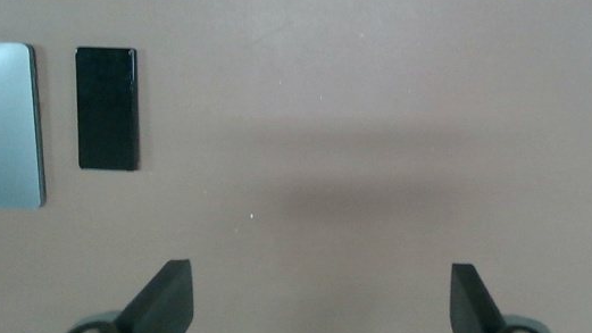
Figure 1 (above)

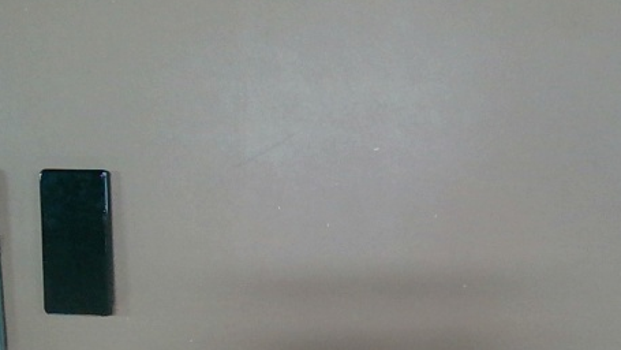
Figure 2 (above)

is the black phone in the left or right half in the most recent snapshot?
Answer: left
